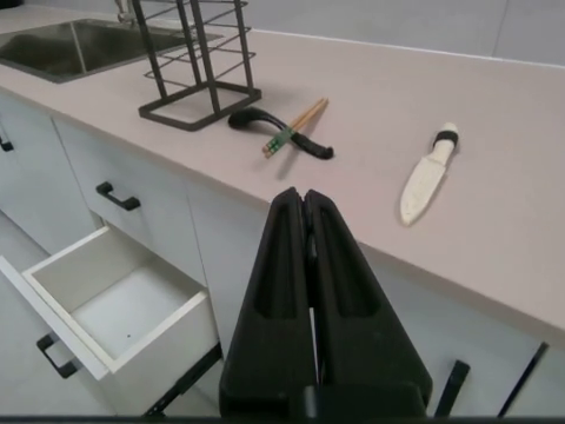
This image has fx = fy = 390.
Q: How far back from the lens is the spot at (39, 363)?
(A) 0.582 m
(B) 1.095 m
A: B
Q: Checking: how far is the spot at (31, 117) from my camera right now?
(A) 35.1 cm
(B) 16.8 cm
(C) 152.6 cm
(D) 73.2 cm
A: D
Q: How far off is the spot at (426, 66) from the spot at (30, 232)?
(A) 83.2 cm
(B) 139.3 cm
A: B
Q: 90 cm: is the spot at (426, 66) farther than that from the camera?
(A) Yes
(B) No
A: B
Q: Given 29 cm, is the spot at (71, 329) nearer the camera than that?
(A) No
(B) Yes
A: A
